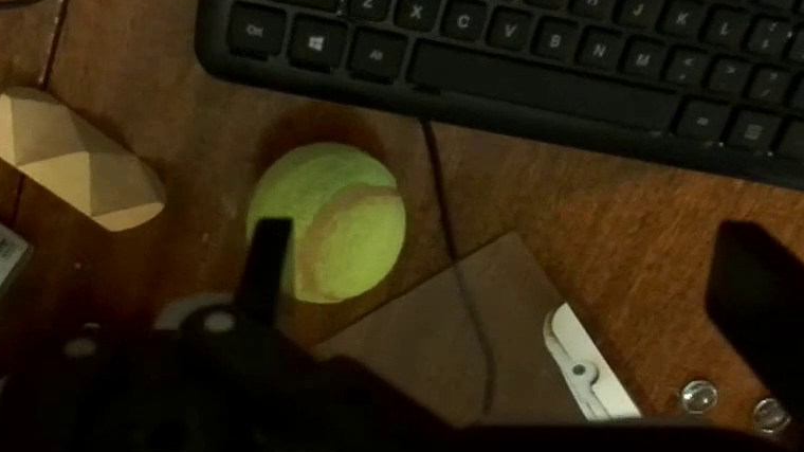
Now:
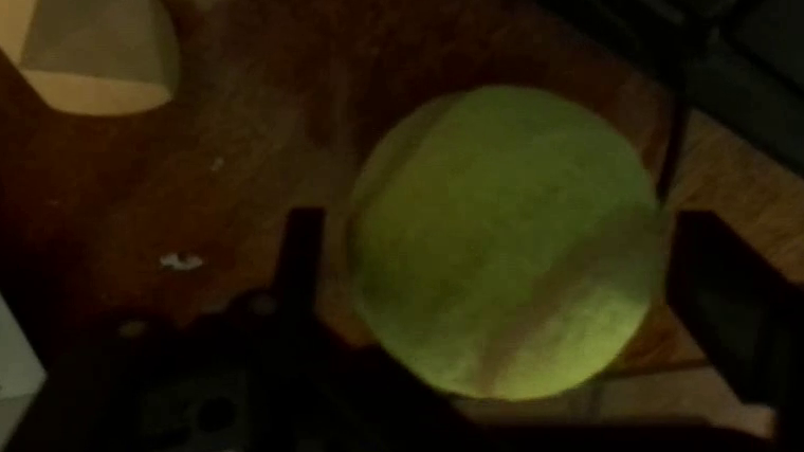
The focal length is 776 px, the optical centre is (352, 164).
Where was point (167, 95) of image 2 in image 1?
[162, 206]
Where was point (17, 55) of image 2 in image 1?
[88, 211]
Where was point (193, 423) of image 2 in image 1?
on the gripper
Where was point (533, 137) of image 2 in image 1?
[322, 161]
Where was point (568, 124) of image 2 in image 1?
[338, 150]
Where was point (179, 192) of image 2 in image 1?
[192, 259]
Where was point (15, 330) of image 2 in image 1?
hidden
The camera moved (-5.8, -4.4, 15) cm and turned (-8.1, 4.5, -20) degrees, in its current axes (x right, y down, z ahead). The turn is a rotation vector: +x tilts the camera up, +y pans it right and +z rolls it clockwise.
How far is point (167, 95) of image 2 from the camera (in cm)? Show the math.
Same point in image 1: (162, 206)
Lens distortion: small
Without the rotation = (162, 206) rotated by (8.1, -4.5, 20) degrees = (112, 17)
Shift in y = 17 − 95 = -78 px
Pixels from centre = 17 − 164 = -147 px
Depth = (focal length × move down − pixels from centre × move ahead) / shift = (776 × (-4.4) − (-147) × 15) / (-78) = (-3414.4 − (-2205)) / (-78) = -1209.4 / (-78) = 15.5 cm
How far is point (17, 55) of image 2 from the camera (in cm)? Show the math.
Same point in image 1: (88, 211)
Lens distortion: small
Without the rotation = (88, 211) rotated by (8.1, -4.5, 20) degrees = (35, -5)
Shift in y = -5 − 55 = -60 px
Pixels from centre = -5 − 164 = -169 px
Depth = (focal length × move down − pixels from centre × move ahead) / shift = (776 × (-4.4) − (-169) × 15) / (-60) = (-3414.4 − (-2535)) / (-60) = -879.4 / (-60) = 14.7 cm
